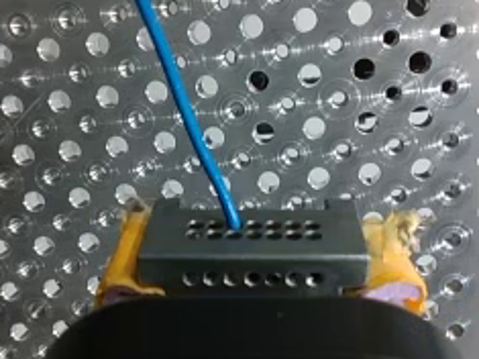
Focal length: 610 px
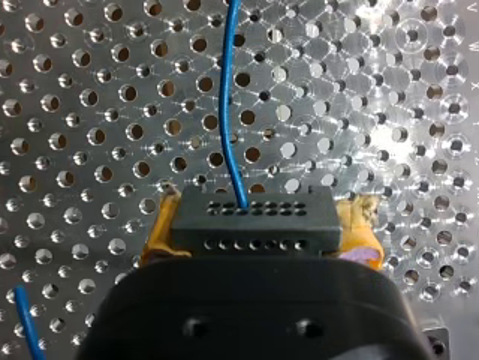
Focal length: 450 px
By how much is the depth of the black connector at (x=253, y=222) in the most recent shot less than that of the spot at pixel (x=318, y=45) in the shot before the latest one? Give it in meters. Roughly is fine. 0.14
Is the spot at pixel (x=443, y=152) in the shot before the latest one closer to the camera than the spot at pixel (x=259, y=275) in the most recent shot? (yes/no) no
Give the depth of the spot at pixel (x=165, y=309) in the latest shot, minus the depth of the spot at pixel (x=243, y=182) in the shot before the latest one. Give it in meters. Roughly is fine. -0.19
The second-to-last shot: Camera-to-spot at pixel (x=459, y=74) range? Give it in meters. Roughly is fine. 0.25
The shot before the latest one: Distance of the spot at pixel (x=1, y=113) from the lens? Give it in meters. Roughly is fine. 0.26
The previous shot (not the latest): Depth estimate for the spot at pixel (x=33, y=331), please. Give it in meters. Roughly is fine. 0.28
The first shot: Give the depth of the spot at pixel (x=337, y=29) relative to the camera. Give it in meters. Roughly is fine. 0.25
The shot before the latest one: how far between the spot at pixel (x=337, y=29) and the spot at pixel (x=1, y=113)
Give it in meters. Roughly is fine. 0.14
